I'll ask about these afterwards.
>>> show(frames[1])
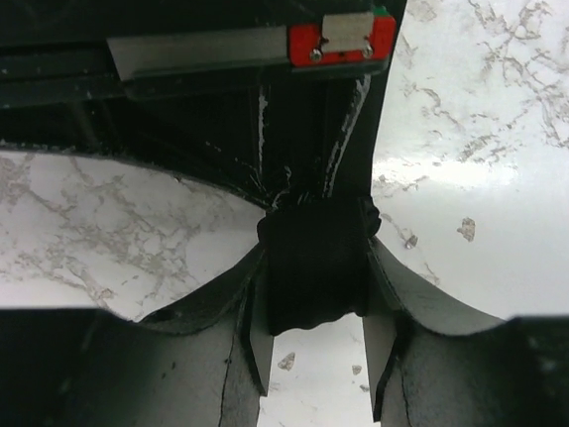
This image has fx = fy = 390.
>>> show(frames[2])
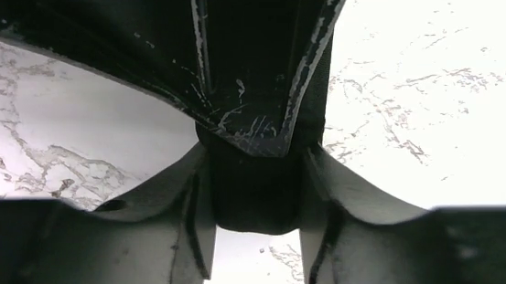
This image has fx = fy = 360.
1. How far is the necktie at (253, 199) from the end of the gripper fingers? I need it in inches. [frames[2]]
1.2
